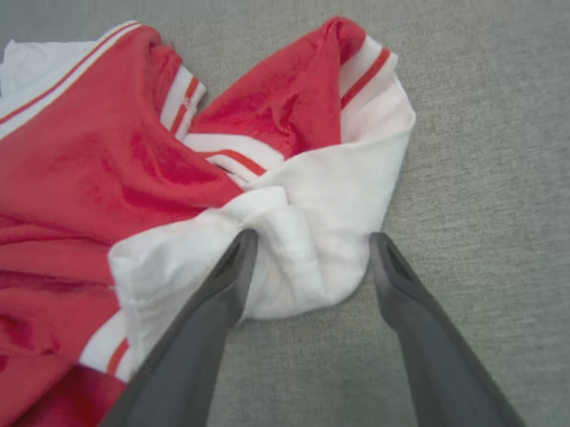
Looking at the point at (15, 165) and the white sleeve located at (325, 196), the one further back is the point at (15, 165).
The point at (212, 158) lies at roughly 11.9 cm from the camera.
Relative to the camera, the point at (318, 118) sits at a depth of 10.1 cm.
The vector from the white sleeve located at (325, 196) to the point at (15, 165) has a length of 13.9 cm.
